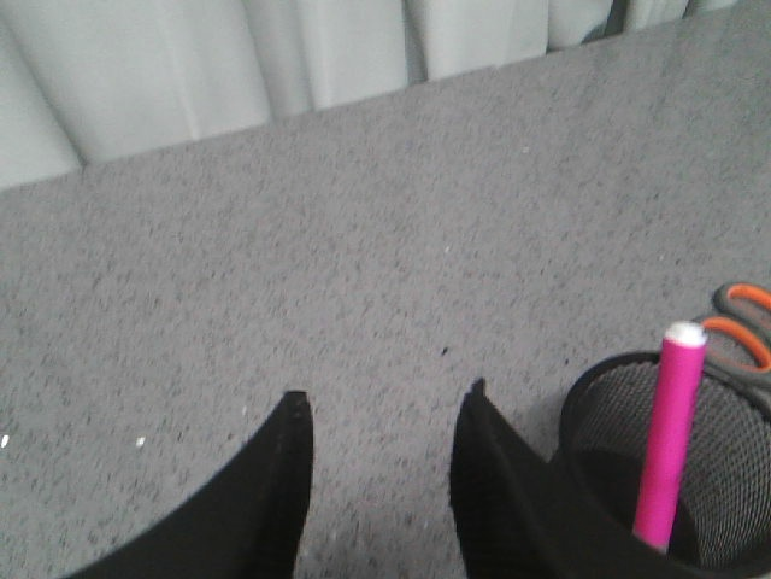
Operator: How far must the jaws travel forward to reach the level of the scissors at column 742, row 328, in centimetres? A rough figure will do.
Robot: 23 centimetres
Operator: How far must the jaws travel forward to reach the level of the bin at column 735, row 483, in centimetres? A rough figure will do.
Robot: 11 centimetres
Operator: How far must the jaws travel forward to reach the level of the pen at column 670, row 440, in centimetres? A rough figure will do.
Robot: 10 centimetres
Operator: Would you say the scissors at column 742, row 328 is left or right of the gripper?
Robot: right
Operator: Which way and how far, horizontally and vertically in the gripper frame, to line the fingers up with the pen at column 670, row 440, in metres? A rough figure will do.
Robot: 0.12 metres to the right / 0.08 metres down
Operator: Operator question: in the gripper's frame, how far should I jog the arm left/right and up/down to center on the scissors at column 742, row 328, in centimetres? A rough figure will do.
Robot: 22 centimetres to the right / 9 centimetres down
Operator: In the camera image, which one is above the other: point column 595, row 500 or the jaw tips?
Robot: the jaw tips
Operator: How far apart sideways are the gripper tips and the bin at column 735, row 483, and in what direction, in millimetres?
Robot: 151 millimetres to the right
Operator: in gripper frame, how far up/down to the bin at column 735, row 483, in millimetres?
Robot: 105 millimetres down
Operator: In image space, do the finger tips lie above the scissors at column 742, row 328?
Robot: no
